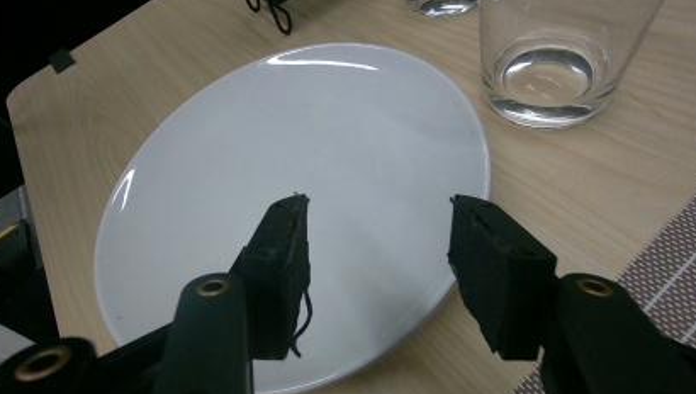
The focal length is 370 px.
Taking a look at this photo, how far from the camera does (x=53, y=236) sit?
23.7 cm

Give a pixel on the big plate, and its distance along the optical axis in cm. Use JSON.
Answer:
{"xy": [245, 165], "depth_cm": 22.0}

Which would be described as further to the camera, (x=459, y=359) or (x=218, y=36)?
(x=218, y=36)

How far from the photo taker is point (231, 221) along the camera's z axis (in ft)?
0.65

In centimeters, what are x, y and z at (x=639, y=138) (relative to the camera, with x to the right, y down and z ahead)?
(13.5, -2.7, 17.0)

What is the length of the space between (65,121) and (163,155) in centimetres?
16.4

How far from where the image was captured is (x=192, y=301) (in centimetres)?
6.4

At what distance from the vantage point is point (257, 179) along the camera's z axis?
212 mm

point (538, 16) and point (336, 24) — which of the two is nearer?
point (538, 16)

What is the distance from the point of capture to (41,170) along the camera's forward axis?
28.3 cm

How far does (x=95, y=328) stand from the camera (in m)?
0.19

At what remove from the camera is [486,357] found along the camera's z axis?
13.8cm

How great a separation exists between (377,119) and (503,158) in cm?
7.0

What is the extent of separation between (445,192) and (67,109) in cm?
34.4

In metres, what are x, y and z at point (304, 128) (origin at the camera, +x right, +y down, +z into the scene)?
(-0.026, -0.042, 0.224)

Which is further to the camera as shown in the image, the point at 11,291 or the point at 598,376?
the point at 11,291

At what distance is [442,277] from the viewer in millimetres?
136

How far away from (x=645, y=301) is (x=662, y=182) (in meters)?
0.06
